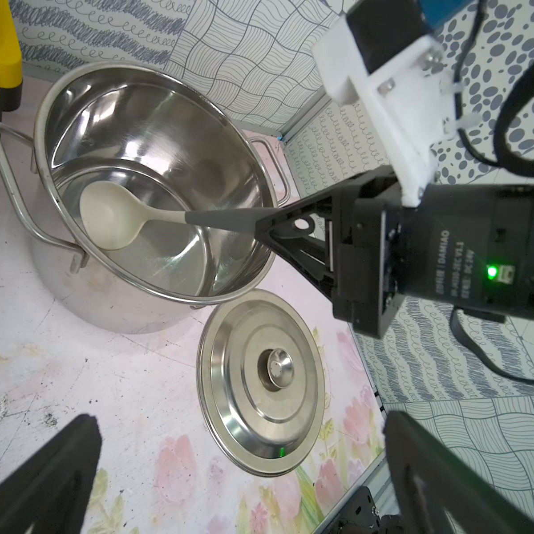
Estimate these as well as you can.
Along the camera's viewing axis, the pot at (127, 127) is 399 millimetres out.
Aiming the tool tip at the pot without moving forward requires 151 millimetres left and 56 millimetres up.
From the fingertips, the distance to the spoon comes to 322 millimetres.
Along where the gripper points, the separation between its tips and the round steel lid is 280 millimetres.
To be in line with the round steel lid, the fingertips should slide 31 millimetres right.
